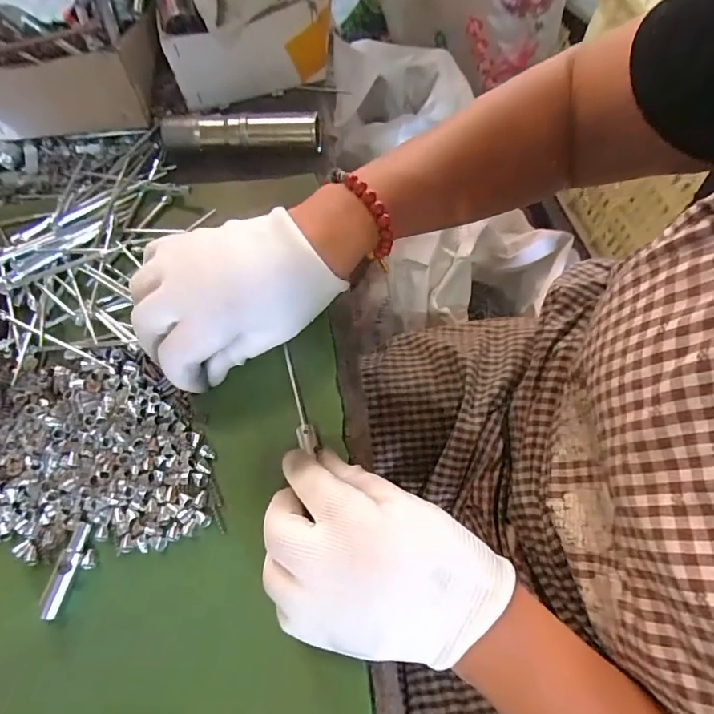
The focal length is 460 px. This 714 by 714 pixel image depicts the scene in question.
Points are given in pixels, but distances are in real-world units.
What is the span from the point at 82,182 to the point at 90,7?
121mm

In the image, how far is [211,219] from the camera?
336mm

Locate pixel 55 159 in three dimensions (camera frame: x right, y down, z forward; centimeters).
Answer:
(-24.2, -15.8, 36.3)

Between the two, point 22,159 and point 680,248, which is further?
point 22,159

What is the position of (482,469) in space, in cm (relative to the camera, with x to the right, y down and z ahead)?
(10.9, 9.9, 40.6)

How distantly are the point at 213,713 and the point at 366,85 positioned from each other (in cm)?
70.2

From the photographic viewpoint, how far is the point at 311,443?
10.75 inches

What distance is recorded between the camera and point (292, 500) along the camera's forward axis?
0.241 m

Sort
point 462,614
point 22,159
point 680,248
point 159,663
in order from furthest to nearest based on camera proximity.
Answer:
1. point 22,159
2. point 159,663
3. point 462,614
4. point 680,248

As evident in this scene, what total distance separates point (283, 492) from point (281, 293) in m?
0.110

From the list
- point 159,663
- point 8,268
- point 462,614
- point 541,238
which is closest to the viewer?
point 462,614

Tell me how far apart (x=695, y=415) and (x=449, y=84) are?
0.700 metres

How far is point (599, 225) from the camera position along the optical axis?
0.726 meters

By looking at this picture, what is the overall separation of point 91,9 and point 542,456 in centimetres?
46.2

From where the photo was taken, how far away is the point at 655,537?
0.181 metres

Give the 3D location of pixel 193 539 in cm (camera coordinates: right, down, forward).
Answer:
(-9.6, 10.7, 26.4)

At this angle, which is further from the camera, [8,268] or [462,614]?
[8,268]

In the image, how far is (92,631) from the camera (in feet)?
0.819

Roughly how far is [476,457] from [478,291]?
49.5 cm

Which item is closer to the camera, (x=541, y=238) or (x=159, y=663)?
(x=159, y=663)

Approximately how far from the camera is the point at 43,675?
24.3 centimetres

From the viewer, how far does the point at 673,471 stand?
0.181m

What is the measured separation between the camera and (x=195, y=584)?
10.24 inches
